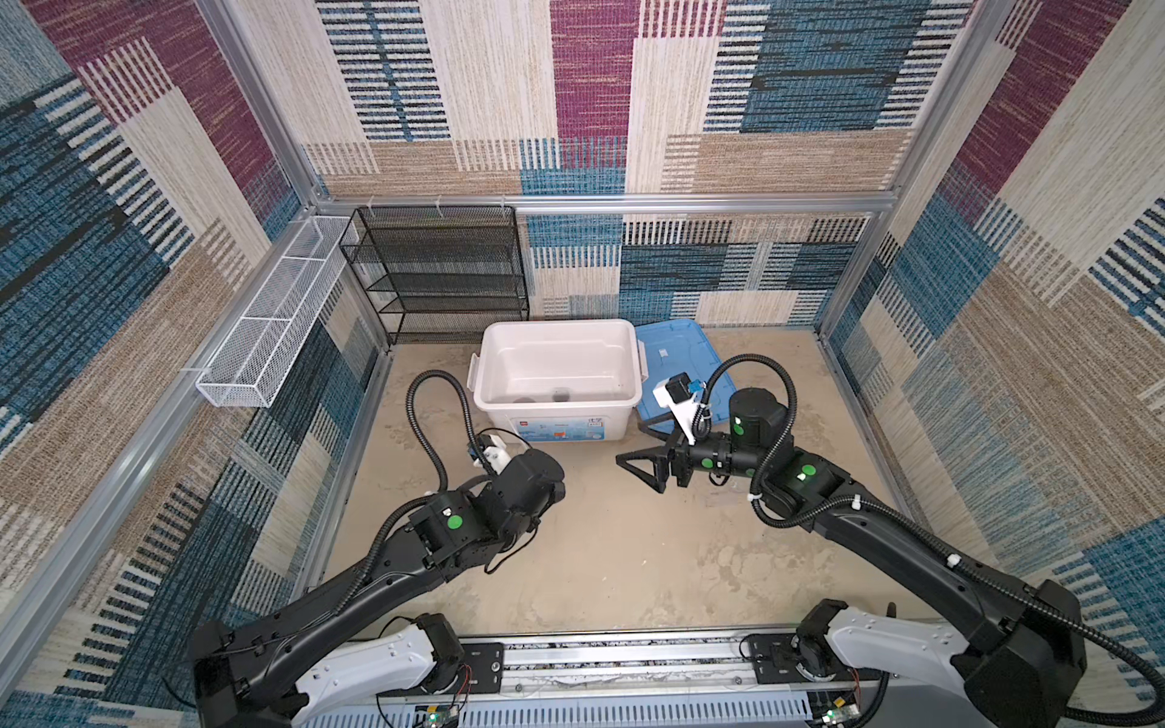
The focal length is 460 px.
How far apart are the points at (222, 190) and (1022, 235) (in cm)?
125.0
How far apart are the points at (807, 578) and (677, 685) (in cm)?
30.5
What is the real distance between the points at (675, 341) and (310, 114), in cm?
91.2
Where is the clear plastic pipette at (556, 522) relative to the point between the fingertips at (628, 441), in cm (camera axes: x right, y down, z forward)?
-12.4, 18.6, 20.2
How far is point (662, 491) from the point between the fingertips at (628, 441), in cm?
10.0
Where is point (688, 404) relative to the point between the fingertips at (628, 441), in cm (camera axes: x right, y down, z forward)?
7.3, -6.1, -8.3
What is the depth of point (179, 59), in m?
0.656
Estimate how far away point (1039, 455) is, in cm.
68.3
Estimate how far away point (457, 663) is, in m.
0.657
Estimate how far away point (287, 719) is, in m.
0.444
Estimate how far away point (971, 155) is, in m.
0.801
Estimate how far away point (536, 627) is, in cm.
78.4
